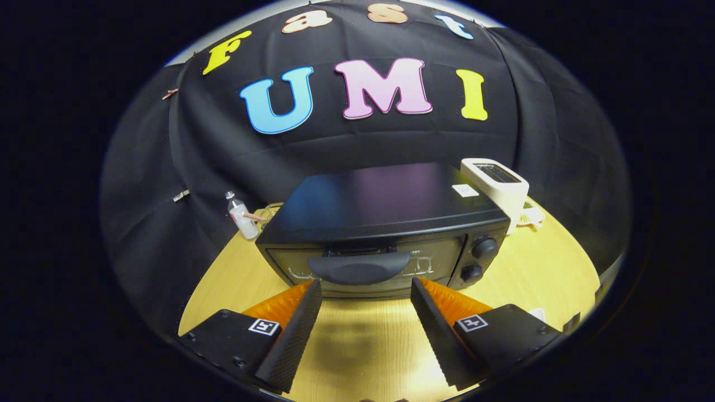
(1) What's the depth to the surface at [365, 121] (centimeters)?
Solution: 62.4 cm, roughly.
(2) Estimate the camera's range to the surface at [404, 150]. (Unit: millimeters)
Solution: Depth: 687 mm.
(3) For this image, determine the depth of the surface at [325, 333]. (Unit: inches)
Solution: It's about 9.4 in away.
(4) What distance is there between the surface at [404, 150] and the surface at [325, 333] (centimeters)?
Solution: Looks like 71.8 cm.
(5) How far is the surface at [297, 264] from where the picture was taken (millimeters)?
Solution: Roughly 216 mm from the viewpoint.
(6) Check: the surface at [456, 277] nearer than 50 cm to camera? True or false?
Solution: True
